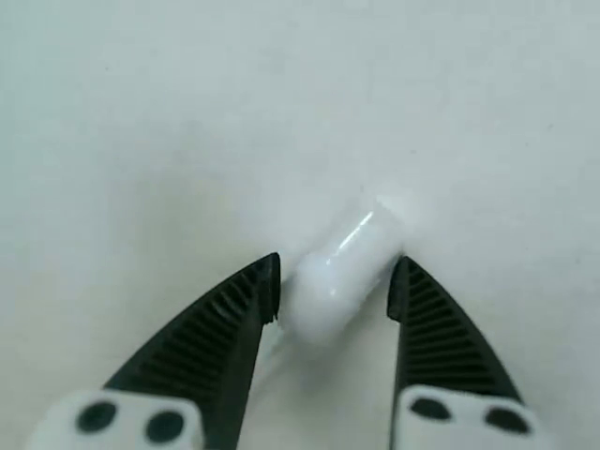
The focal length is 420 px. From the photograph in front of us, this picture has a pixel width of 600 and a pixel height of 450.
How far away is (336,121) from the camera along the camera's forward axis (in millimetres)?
132

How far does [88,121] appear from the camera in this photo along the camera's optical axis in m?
0.154

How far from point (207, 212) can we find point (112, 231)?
0.041 metres

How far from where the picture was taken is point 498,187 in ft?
0.413

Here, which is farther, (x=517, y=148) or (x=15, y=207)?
(x=15, y=207)

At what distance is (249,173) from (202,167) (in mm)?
18

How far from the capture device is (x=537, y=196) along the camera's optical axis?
0.406 ft

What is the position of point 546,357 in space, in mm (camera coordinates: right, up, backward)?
(80, -44, -137)

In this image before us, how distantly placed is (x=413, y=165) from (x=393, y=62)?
1.21 inches

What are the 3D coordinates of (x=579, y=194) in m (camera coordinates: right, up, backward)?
(0.081, 0.007, -0.121)

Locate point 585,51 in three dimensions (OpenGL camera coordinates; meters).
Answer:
(0.077, 0.045, -0.112)

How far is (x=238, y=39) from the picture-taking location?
0.134 metres

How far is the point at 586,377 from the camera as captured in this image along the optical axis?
0.135 m

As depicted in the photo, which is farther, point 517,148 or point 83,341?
point 83,341

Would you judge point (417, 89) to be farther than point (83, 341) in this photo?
No

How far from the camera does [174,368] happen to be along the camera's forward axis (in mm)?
91

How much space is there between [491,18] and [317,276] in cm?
8.9

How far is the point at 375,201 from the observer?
13.5 cm

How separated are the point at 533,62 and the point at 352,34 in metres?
0.050

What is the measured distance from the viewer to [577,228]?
0.124 meters

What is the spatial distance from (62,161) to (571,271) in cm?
17.7
